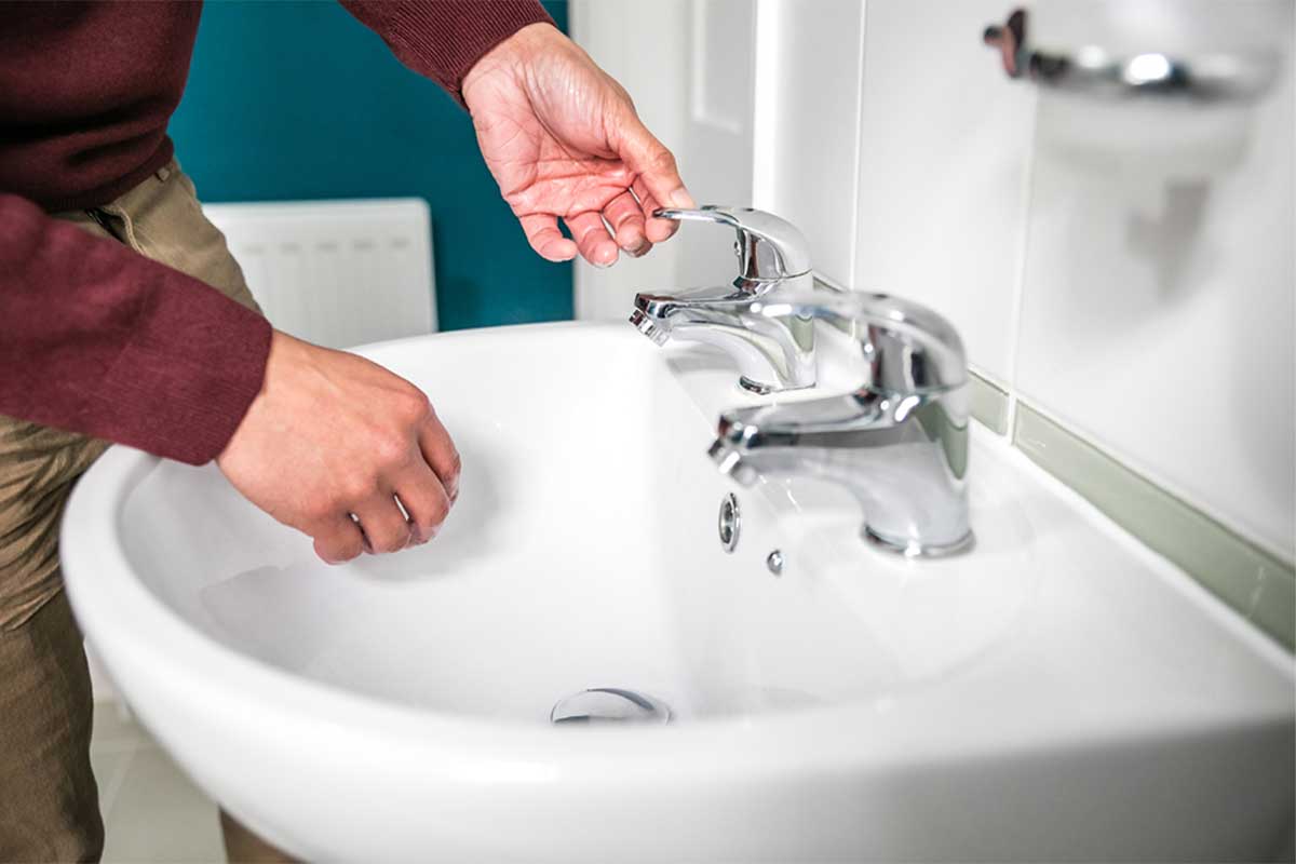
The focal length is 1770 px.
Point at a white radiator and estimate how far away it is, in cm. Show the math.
Position in the image: (337, 266)
Opposite edges: (202, 208), (433, 289)
Size in pixels = √((433 - 202)² + (289 - 208)²) = 245 px
Physical size ≈ 32.7 cm
Distance from the camera = focal length × physical size / size in pixels = 1770 × 32.7 / 245 = 236.2 cm
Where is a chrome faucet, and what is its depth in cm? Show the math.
Position in the image: (871, 423)
Opposite edges: (780, 297), (964, 548)
Size in pixels = √((964 - 780)² + (548 - 297)²) = 311 px
Physical size ≈ 16.1 cm
Distance from the camera = focal length × physical size / size in pixels = 1770 × 16.1 / 311 = 91.6 cm
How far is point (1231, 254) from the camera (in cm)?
88.8
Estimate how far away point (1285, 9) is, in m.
0.830
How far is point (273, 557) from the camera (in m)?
1.150
